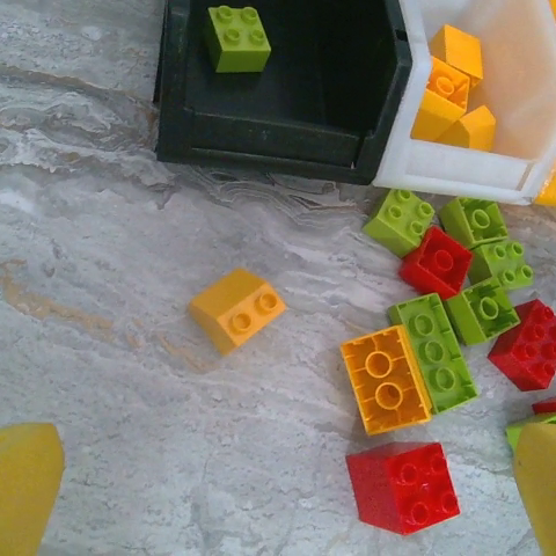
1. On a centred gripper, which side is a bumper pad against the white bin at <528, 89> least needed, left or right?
left
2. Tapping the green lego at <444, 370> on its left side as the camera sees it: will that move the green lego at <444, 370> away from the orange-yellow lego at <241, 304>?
yes
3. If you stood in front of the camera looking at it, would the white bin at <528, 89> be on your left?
yes
